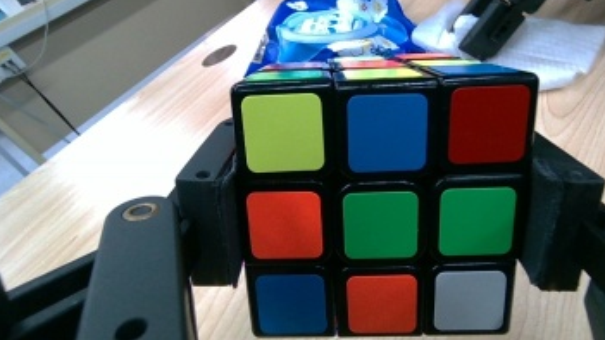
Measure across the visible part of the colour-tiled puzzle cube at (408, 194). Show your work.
True span ≈ 5.9 cm
Endpoints: (238, 198), (526, 192)
Span in the image = √((526 - 238)² + (198 - 192)²) = 288 px
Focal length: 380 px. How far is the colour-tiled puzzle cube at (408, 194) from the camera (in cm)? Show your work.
Distance from the camera = focal length × true span / span in the image = 380 × 5.9 / 288 = 7.8 cm
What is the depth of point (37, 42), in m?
1.247
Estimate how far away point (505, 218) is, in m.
0.077
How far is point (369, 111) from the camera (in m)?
0.073
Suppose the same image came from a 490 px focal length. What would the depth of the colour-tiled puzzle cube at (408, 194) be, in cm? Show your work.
Distance from the camera = focal length × true span / span in the image = 490 × 5.9 / 288 = 10.0 cm
